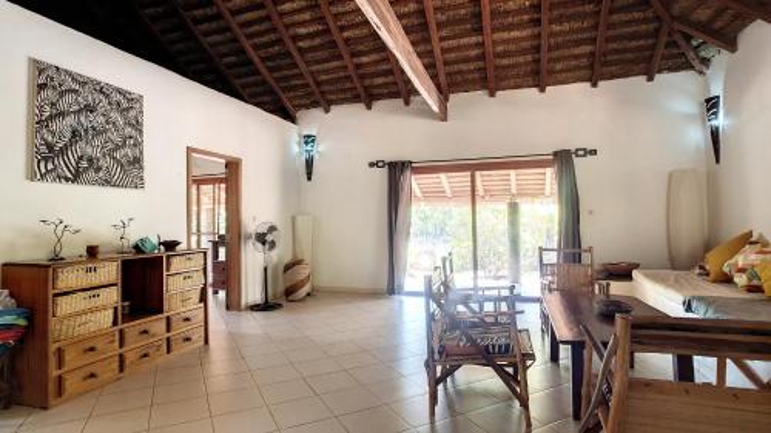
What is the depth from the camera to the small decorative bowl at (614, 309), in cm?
252.0
